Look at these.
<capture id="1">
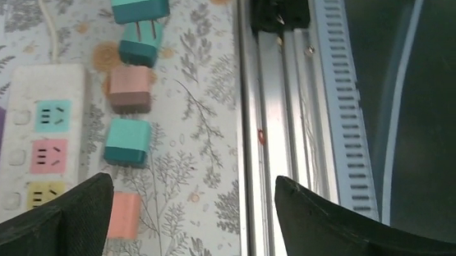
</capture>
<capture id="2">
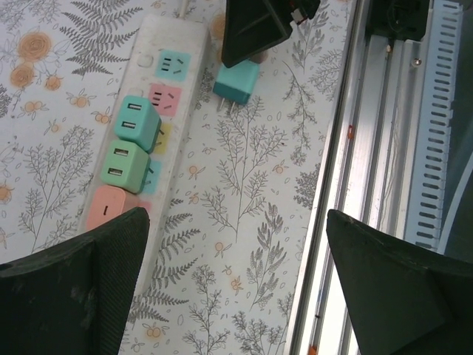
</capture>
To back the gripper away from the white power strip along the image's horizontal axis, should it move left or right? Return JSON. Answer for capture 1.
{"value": "right"}
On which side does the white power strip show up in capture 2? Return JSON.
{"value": "left"}
